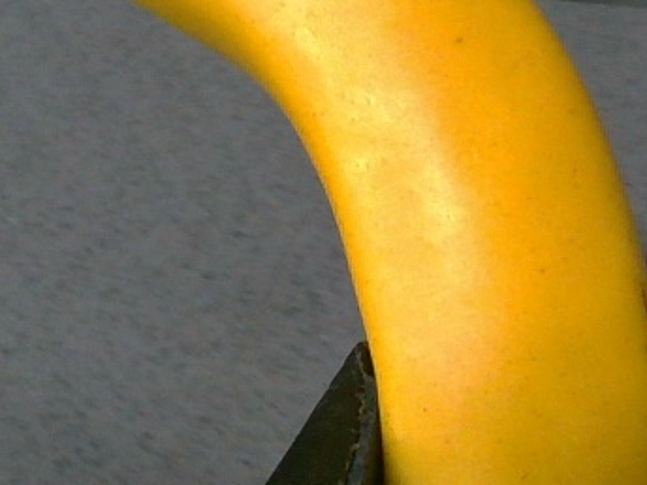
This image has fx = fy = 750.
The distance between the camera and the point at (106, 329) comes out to 34.0 centimeters.
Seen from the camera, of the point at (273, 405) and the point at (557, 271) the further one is the point at (273, 405).
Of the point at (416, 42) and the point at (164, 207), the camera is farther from the point at (164, 207).
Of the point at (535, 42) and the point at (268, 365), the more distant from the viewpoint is the point at (268, 365).
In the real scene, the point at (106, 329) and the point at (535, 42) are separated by 29.1 centimeters, point to point.
